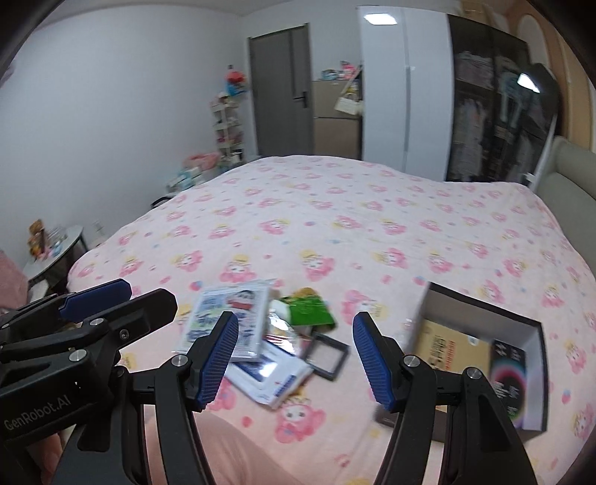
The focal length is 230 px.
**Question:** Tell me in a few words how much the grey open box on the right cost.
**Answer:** Can't tell from the photo

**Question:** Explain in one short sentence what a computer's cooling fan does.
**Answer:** It moves air through the computer to carry heat away from its parts.

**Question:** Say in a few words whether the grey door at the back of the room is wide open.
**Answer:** No, it's closed

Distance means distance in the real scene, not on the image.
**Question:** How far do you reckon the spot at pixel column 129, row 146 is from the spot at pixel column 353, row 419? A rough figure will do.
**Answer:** The distance is about 2.4 m.

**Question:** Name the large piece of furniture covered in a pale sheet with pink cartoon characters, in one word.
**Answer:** Bed

